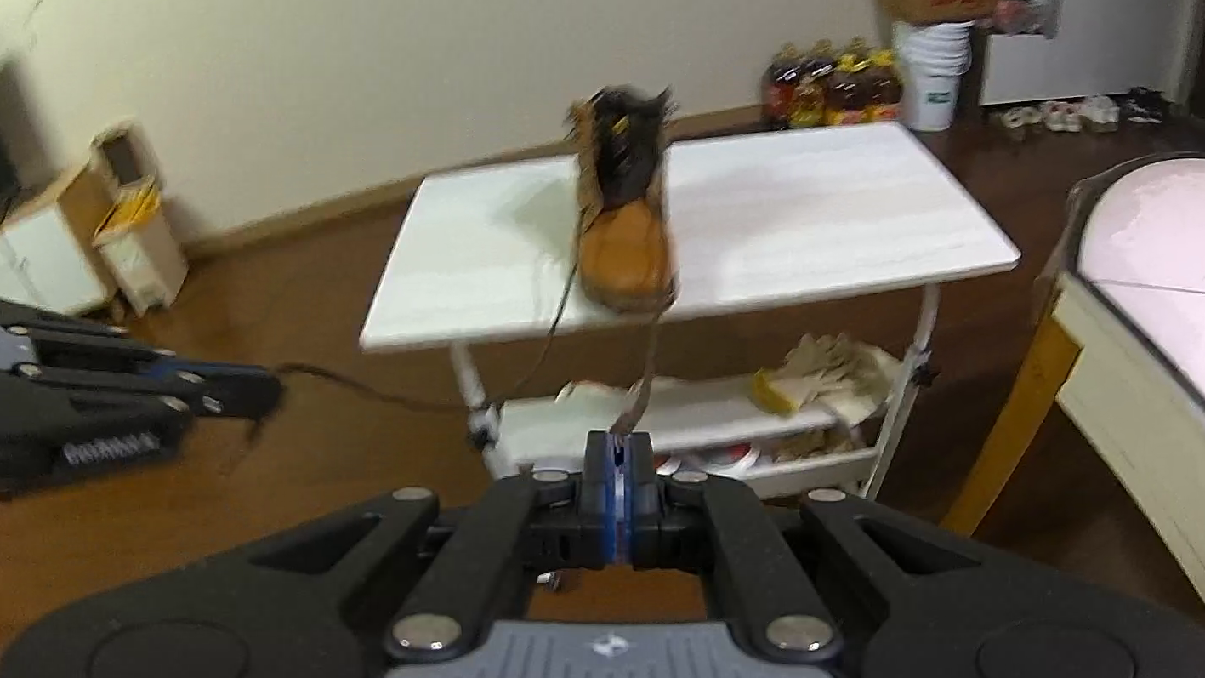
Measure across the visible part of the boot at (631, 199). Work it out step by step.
Actual span ~ 9.5 cm
Endpoints: (578, 201), (663, 198)
Span in the image = sqrt((663 - 578)**2 + (201 - 198)**2) = 85 px
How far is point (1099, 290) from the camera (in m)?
0.46
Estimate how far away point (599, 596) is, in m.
1.09
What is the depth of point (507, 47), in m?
2.02
